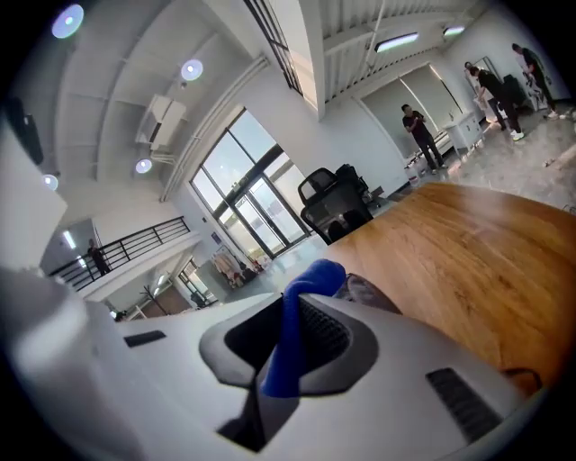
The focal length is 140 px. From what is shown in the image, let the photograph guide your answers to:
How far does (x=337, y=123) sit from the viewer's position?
2.744 m

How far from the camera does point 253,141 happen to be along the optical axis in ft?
12.225

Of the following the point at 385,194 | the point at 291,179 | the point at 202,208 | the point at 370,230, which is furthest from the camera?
the point at 202,208

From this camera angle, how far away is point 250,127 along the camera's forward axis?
3.584 m

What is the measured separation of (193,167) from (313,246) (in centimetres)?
514.5

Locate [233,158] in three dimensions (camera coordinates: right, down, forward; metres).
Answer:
(-1.825, -2.260, 4.051)

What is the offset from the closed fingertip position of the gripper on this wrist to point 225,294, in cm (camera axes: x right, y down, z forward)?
(-251.4, 269.1, 469.6)

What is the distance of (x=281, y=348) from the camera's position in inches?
2.97

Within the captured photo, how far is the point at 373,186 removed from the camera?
9.817 feet

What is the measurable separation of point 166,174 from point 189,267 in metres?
4.255

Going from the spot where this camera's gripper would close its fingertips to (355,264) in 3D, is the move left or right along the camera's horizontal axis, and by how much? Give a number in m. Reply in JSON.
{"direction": "right", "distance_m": 0.266}

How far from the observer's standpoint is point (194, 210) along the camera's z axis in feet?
15.397

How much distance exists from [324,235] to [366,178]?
2.763 meters

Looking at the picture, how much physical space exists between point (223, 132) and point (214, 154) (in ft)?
2.707

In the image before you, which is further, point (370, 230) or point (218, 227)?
point (218, 227)

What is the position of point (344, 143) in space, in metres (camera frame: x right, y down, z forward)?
(1.345, -1.999, 2.863)

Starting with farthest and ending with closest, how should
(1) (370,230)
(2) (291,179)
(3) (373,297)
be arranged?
(2) (291,179) → (1) (370,230) → (3) (373,297)

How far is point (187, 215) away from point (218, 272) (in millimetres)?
2671

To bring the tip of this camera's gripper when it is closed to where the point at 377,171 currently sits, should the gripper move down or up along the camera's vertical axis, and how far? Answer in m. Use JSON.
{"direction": "up", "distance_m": 1.392}

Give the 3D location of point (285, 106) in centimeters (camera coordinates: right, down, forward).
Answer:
(-7.6, -313.2, 288.5)

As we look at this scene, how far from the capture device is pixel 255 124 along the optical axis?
3.525 metres

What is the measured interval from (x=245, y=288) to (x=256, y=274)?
0.628 meters

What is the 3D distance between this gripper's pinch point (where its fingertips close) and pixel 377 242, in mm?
539

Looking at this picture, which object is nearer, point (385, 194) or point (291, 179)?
point (385, 194)

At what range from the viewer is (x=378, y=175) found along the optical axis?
2.874 metres

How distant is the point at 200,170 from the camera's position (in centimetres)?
449.8

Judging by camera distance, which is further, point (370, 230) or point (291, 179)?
point (291, 179)
